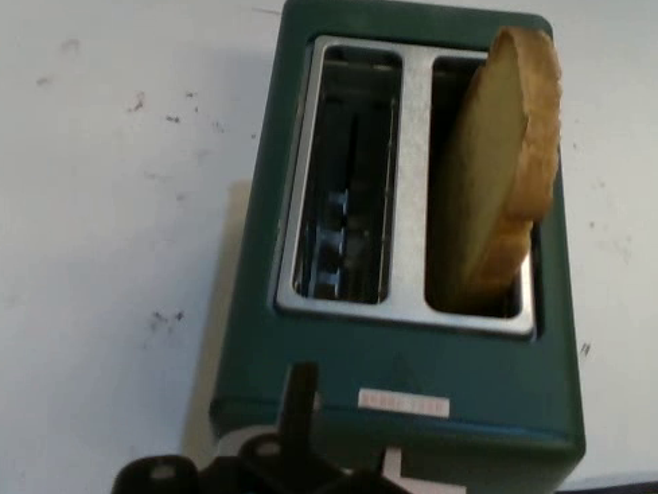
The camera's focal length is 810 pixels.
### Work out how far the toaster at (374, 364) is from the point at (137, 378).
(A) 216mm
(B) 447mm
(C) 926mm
A

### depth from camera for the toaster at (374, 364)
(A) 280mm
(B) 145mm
A

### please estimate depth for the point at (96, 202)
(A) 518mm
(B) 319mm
A

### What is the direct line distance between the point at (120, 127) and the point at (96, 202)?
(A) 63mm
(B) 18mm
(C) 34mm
A

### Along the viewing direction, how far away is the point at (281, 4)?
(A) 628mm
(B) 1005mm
A

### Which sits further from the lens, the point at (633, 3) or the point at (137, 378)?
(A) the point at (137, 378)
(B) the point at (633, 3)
B

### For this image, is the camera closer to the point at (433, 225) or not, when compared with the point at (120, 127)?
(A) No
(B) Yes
B

